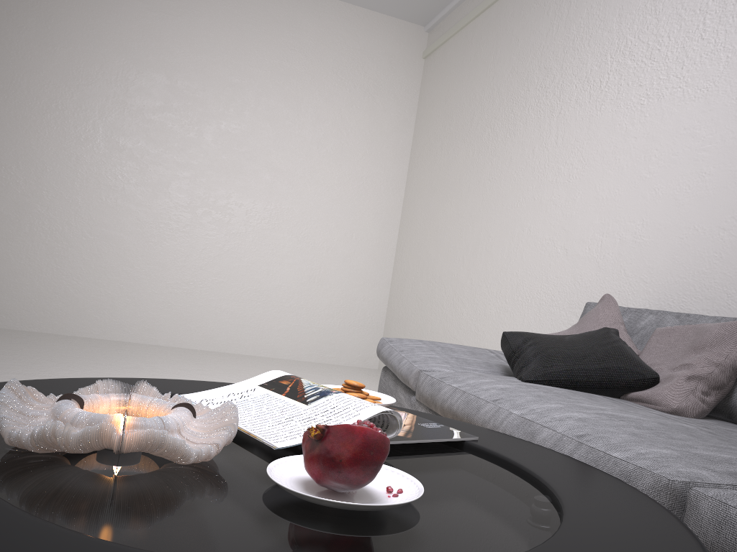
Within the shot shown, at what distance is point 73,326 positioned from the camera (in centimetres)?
499

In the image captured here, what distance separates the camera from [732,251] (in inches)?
93.6

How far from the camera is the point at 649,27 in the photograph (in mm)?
3015

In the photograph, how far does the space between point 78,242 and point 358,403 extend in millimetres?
4766

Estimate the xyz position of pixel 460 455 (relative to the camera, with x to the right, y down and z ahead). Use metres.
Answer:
(0.10, 0.26, 0.92)

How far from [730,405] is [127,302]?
453cm

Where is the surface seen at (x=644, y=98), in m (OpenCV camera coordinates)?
(1.17, -0.83, 2.97)

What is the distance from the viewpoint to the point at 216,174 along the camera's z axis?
5.34 metres

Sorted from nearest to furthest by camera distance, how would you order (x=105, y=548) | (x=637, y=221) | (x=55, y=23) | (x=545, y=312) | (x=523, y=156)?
(x=105, y=548)
(x=637, y=221)
(x=545, y=312)
(x=523, y=156)
(x=55, y=23)

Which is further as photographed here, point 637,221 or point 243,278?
point 243,278

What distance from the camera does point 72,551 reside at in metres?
0.43

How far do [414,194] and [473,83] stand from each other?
1.19 meters

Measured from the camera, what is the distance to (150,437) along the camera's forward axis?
0.62 m

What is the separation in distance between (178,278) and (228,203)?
748mm

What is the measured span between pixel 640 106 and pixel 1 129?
4.51 m

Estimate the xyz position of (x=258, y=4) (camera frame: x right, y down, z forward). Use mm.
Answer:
(-1159, -2319, 5429)

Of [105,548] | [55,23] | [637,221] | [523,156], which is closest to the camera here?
[105,548]

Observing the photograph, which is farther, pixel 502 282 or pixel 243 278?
pixel 243 278

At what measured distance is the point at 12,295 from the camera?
4.85m

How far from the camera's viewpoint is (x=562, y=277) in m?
3.36

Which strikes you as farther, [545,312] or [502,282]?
[502,282]

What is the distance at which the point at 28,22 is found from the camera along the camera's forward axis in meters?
4.85

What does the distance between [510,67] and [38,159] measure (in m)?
3.60
